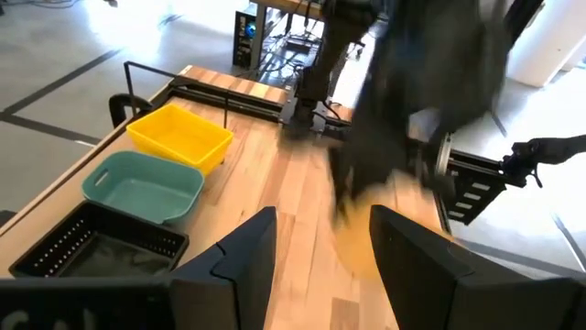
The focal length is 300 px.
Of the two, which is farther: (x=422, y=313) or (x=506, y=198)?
(x=506, y=198)

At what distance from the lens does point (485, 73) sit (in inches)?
7.34

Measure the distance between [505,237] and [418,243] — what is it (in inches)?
94.44

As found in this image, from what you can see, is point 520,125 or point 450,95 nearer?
point 450,95

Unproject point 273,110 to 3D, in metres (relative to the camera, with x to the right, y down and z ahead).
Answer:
(-0.064, -0.164, 0.847)

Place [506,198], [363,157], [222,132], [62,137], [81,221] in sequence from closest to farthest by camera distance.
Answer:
1. [363,157]
2. [81,221]
3. [222,132]
4. [62,137]
5. [506,198]

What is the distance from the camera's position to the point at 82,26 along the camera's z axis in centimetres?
290.2

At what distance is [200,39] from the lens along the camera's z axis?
10.614ft

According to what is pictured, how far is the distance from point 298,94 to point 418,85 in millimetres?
598

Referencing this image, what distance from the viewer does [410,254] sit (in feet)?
0.248

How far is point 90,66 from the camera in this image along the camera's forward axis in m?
2.411

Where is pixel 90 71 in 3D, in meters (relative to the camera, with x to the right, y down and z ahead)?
(-1.651, -0.770, 2.355)

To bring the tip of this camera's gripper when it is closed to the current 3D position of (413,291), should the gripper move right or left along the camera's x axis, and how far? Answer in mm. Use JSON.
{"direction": "right", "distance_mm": 20}

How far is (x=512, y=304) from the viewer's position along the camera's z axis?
0.148 ft

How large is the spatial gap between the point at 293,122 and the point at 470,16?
63.7cm

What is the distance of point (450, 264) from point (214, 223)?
52.7 centimetres

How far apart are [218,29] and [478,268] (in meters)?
4.003

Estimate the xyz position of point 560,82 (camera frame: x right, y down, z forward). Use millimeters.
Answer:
(4119, -1321, 4562)

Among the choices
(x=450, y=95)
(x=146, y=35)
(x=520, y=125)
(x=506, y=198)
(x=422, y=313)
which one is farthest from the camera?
(x=520, y=125)

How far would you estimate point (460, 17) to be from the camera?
18.0 centimetres

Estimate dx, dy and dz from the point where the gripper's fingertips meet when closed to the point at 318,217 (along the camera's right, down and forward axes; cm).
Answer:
(3.6, 8.3, 50.2)

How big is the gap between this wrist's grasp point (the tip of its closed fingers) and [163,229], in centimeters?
36.3

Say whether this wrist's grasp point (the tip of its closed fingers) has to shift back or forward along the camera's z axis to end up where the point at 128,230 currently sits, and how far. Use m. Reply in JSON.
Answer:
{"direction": "forward", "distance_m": 0.314}

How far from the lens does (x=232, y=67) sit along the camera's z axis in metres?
2.909

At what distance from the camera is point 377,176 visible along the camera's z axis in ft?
0.825

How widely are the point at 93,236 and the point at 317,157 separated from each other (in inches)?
19.48

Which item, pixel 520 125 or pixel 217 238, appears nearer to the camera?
pixel 217 238
